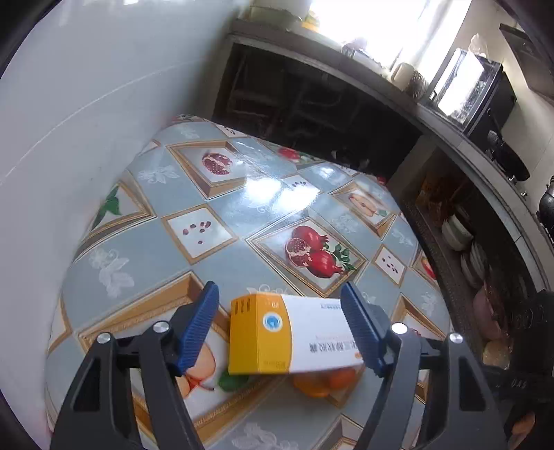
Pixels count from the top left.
**Is the separation between point (285,381) and the camera under 27 centimeters? Answer in JSON.**
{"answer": true}

**Need to know the nearer one: point (388,178) or point (273,399). Answer in JSON.**
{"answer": "point (273,399)"}

**Estimate how far from the lens point (139,284) is. (Unit: centimetres) Answer in JSON.**
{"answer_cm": 15.8}

**What is the depth value of point (166,76) (centimetres)? Answer in JSON.**
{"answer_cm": 29.0}

**Check if point (175,285) is closer to camera than point (306,86). Answer in JSON.**
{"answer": true}

